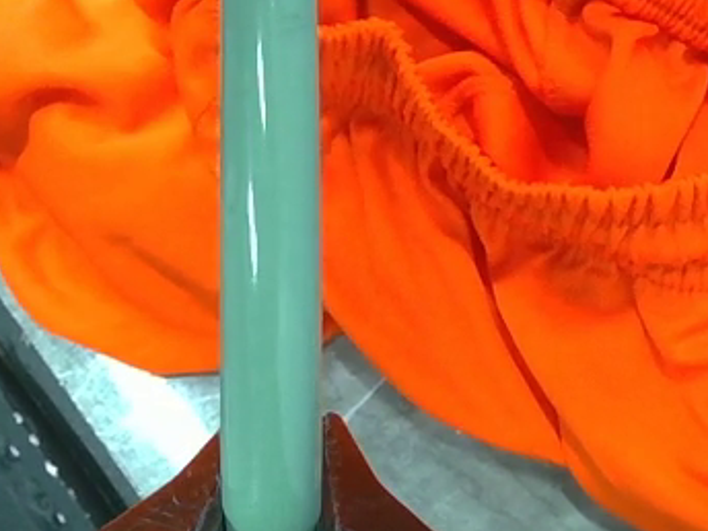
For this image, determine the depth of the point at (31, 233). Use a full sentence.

The z-distance from the camera to the point at (31, 233) is 0.302m.

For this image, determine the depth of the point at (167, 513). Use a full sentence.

The z-distance from the camera to the point at (167, 513) is 0.092m.

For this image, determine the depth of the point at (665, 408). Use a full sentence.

The z-distance from the camera to the point at (665, 408) is 0.248m.

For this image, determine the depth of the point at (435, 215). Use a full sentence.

The z-distance from the camera to the point at (435, 215) is 0.269m.

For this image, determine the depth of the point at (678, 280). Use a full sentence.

The z-distance from the camera to the point at (678, 280) is 0.241m.

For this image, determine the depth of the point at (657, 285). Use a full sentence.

The z-distance from the camera to the point at (657, 285) is 0.245m.

